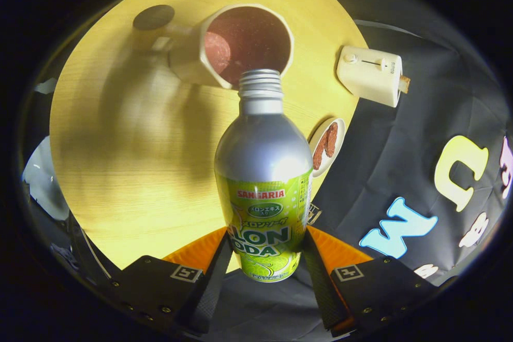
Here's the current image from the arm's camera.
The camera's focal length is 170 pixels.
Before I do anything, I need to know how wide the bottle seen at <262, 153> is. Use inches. About 2.2 inches.
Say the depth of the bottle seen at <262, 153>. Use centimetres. About 8.6 centimetres.
